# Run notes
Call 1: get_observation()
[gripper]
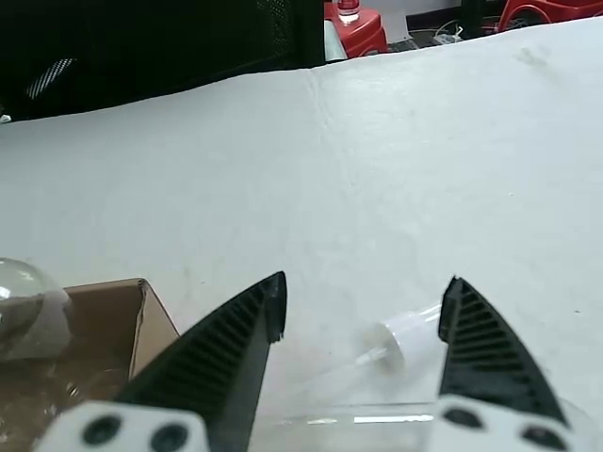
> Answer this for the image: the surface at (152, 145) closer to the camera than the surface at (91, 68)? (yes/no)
Yes.
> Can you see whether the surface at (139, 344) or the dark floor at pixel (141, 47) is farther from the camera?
The dark floor at pixel (141, 47).
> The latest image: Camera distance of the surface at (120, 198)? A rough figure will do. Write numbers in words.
Three hundred thirteen millimetres.
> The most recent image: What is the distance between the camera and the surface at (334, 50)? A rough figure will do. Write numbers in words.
Six hundred twelve millimetres.
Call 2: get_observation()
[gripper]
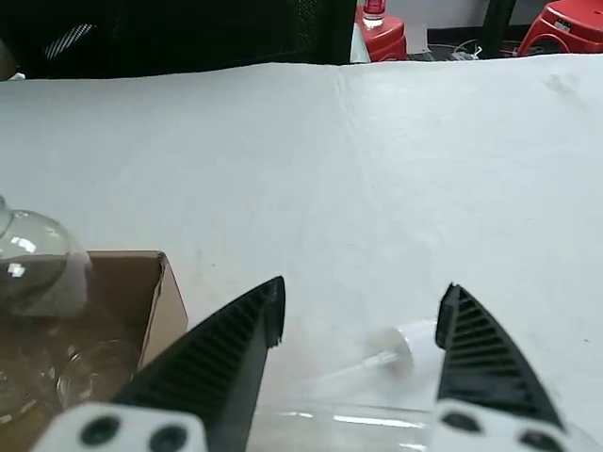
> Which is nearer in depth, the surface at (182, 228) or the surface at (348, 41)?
The surface at (182, 228).
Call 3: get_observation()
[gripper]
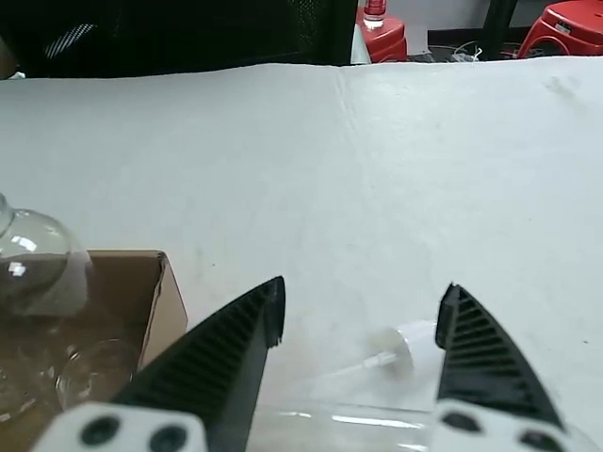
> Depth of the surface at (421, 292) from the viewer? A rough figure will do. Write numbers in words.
Two hundred forty-one millimetres.
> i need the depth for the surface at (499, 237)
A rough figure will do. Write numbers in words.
Two hundred seventy-two millimetres.
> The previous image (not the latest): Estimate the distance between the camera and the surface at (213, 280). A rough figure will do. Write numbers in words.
Two hundred forty-three millimetres.
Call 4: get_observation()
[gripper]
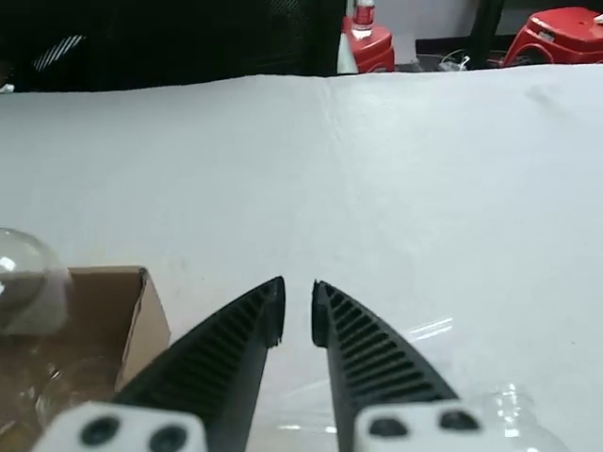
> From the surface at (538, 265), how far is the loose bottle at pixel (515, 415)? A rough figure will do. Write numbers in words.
One hundred four millimetres.
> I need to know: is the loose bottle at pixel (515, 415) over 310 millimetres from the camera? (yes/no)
No.
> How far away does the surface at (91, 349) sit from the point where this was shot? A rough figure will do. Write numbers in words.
Two hundred sixteen millimetres.
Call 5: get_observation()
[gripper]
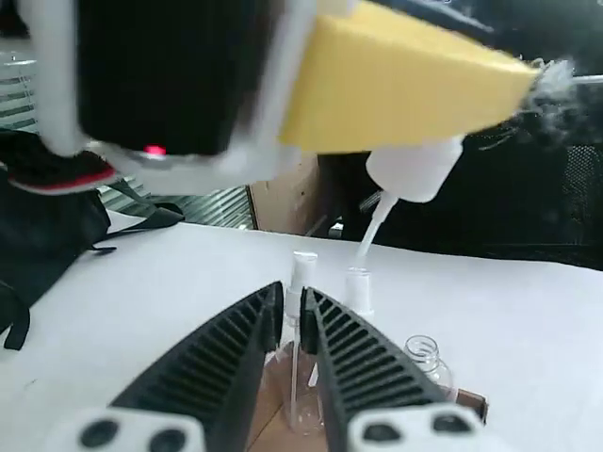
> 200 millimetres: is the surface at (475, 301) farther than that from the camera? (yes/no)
Yes.
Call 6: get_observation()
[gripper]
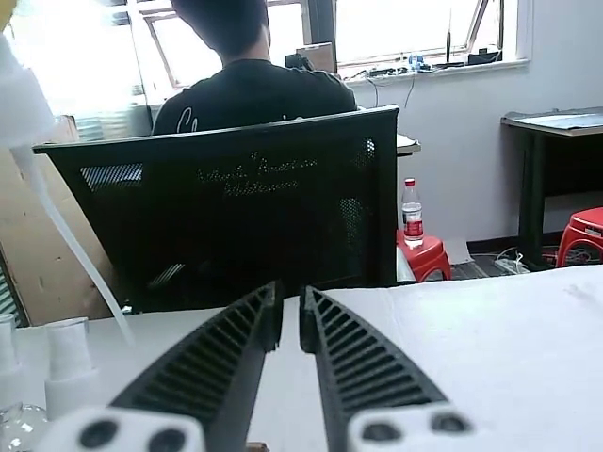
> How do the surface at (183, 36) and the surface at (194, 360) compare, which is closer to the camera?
The surface at (194, 360).
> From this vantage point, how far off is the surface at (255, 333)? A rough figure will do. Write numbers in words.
One hundred fifteen millimetres.
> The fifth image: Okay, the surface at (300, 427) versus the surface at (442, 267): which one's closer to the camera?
The surface at (300, 427).
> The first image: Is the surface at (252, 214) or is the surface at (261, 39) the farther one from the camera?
The surface at (261, 39).
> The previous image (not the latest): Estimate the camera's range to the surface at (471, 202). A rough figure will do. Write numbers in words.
Six hundred thirty-eight millimetres.
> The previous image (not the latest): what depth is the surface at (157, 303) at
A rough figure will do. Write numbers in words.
Five hundred seven millimetres.
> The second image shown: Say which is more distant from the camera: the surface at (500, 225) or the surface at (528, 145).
The surface at (528, 145).
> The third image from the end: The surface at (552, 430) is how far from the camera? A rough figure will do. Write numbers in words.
One hundred ninety-nine millimetres.
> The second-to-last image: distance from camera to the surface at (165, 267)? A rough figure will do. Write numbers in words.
Five hundred seventy-nine millimetres.
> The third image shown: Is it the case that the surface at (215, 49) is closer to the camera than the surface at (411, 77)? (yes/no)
No.
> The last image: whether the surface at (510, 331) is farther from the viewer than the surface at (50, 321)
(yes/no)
No.
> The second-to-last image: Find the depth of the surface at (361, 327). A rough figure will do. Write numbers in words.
One hundred thirteen millimetres.
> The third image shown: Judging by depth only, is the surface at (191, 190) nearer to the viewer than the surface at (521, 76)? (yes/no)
Yes.
